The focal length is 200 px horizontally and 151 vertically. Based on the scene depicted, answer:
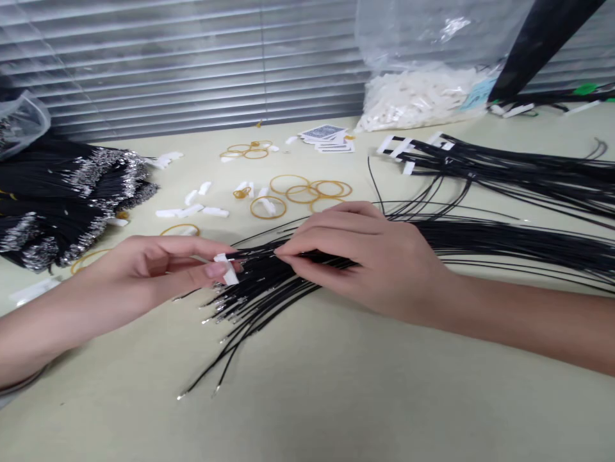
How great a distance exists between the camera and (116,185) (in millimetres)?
195

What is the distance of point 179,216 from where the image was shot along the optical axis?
20.4 cm

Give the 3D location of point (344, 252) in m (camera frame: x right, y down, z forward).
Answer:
(0.018, 0.015, 0.114)

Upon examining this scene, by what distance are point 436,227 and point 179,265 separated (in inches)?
8.95

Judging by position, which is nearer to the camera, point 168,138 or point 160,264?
point 160,264

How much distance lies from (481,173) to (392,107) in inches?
8.37

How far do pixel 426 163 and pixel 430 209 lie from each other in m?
0.104

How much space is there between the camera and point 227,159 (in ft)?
1.019

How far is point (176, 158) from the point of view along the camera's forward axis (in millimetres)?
303

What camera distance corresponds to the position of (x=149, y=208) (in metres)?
0.213

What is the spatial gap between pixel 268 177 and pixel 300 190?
0.189 ft

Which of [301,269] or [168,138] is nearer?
[301,269]

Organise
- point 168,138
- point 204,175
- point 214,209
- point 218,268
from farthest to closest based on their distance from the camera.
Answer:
point 168,138 > point 204,175 > point 214,209 > point 218,268

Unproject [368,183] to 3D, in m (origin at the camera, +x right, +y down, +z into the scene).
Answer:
(0.072, -0.079, 0.282)

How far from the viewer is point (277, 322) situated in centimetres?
14.1

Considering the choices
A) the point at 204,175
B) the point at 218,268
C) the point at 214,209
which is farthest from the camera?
the point at 204,175

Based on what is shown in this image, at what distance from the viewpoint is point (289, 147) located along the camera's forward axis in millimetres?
346

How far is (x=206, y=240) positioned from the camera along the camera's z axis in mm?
129

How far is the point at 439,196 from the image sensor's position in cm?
26.8

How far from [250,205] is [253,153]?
17.0 cm

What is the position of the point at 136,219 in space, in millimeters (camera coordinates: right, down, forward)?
(-201, -19, 197)

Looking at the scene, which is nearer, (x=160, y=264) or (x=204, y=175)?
(x=160, y=264)

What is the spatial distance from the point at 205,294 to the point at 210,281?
0.122ft
